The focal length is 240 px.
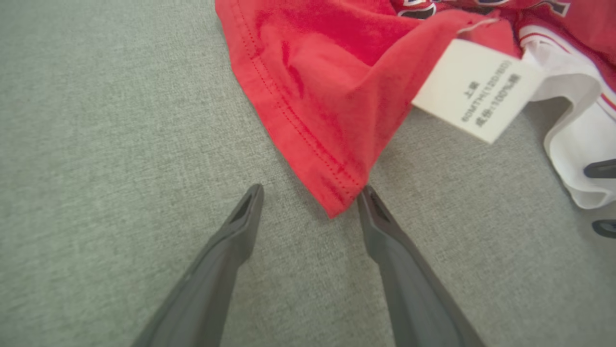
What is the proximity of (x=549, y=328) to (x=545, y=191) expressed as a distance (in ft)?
0.222

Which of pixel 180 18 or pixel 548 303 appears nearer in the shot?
pixel 548 303

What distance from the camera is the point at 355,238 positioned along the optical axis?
96mm

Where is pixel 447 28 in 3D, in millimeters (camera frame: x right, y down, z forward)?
(46, -45, 74)

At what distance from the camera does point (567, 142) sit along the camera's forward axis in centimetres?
13.4

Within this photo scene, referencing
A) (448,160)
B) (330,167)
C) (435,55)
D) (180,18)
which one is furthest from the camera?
(180,18)

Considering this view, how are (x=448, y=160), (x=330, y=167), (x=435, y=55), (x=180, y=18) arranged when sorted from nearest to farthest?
(x=435, y=55), (x=330, y=167), (x=448, y=160), (x=180, y=18)

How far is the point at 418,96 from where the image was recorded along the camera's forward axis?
81mm

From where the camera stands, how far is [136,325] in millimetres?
74

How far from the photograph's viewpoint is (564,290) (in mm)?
104

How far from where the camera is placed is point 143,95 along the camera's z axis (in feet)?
0.377

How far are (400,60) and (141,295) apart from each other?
0.118 metres

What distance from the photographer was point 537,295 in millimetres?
101

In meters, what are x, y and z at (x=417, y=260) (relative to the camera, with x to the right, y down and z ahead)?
(0.031, 0.026, 0.065)

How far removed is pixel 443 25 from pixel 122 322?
142mm

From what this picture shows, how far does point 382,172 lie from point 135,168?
0.351 feet

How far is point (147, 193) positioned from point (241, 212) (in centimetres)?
4.0

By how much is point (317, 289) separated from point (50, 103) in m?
0.151

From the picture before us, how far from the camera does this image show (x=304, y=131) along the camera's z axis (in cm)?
10.5

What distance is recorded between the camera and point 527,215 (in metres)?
0.114

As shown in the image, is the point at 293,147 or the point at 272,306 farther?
the point at 293,147

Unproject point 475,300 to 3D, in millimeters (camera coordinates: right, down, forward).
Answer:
(70, 55, 95)
